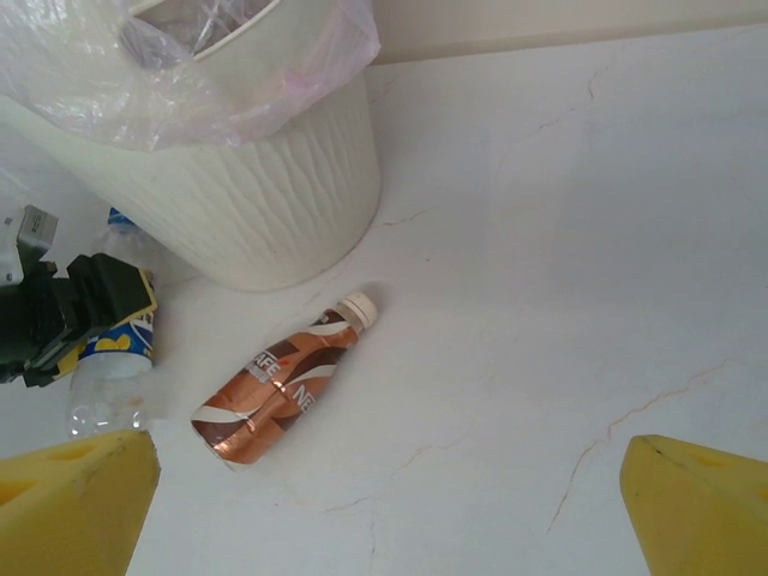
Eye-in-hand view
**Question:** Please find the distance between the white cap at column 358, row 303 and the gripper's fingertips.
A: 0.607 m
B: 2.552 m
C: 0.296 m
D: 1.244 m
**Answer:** C

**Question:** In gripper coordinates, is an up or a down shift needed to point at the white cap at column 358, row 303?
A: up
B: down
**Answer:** B

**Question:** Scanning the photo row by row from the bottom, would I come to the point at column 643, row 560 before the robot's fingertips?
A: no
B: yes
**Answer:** B

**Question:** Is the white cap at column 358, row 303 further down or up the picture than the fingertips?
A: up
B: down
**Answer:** A

